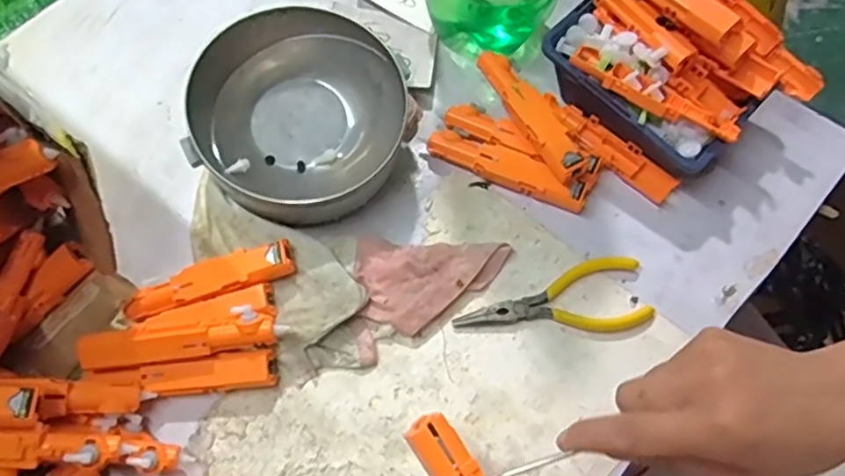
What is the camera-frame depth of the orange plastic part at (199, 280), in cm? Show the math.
Opposite edges: (127, 304), (292, 254)
True span across the view ≈ 11.6 cm
Span in pixels = sqrt((292 - 127)^2 + (304 - 254)^2) = 172 px
Focal length ≈ 640 px
Distance from the camera = focal length * true span / span in pixels = 640 * 11.6 / 172 = 43.2 cm
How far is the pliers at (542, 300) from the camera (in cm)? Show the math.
Opposite edges: (453, 319), (650, 319)
True span across the view ≈ 13.4 cm
Span in pixels = 650 - 453 = 197 px
Distance from the camera = focal length * true span / span in pixels = 640 * 13.4 / 197 = 43.5 cm
